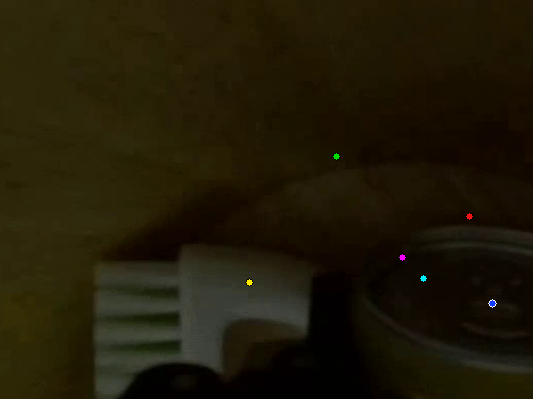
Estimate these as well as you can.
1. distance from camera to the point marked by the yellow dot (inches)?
6.0
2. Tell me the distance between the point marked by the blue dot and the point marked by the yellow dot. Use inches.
1.9
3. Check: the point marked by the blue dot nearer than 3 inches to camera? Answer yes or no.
no
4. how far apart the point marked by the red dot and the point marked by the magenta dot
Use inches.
1.6
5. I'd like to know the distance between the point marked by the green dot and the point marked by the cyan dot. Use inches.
1.5
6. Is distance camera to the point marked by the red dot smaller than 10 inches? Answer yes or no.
yes
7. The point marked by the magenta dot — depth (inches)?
5.8
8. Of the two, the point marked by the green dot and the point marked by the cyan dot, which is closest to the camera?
point marked by the cyan dot
